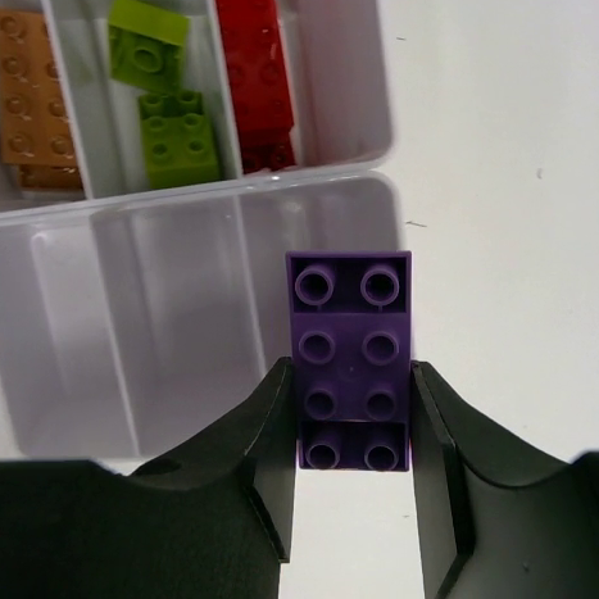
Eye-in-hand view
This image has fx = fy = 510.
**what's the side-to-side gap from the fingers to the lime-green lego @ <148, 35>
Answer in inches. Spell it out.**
four inches left

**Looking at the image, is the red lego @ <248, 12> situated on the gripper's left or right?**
left

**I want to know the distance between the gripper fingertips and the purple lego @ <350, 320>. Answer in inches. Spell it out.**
one inch

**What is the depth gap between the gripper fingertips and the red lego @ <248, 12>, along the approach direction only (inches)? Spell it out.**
six inches

